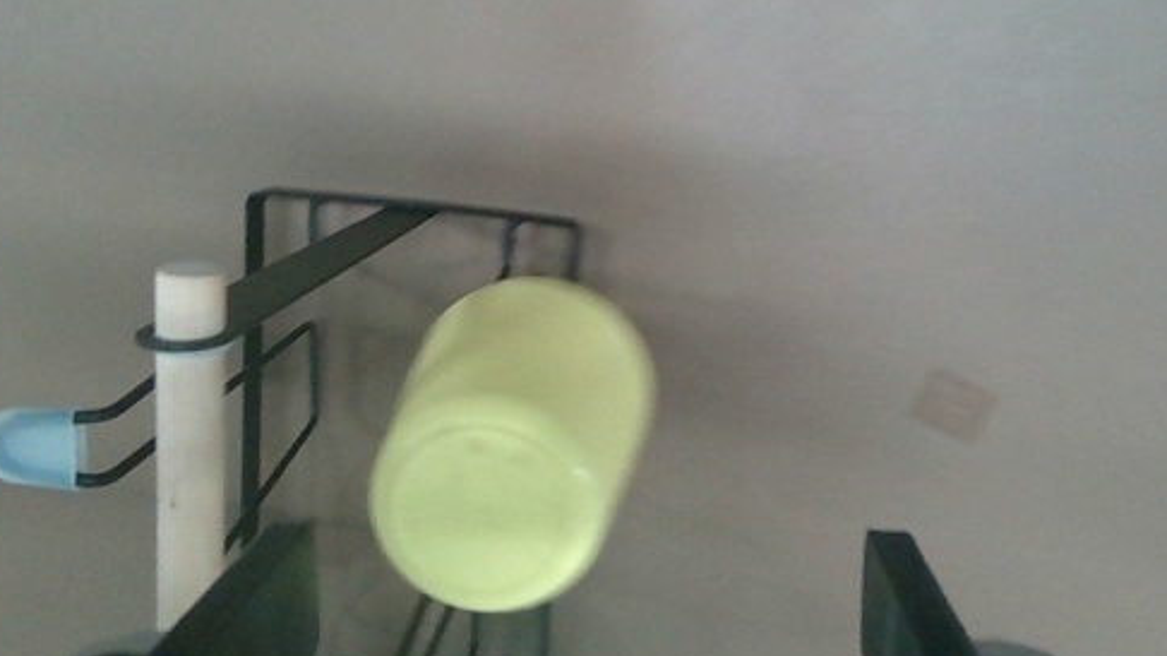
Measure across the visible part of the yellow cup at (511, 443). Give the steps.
True size ≈ 5.8 cm
Edge pixels: (400, 402), (625, 486)
Size in the image = sqrt((625 - 400)^2 + (486 - 402)^2) = 240 px
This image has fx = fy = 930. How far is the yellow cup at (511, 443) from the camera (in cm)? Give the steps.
Depth = focal length * true size / size in the image = 930 * 5.8 / 240 = 22.5 cm
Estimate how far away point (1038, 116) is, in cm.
35.0
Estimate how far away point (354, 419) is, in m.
0.39
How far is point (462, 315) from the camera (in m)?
0.27
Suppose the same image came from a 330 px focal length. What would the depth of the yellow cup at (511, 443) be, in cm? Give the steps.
Depth = focal length * true size / size in the image = 330 * 5.8 / 240 = 8.0 cm
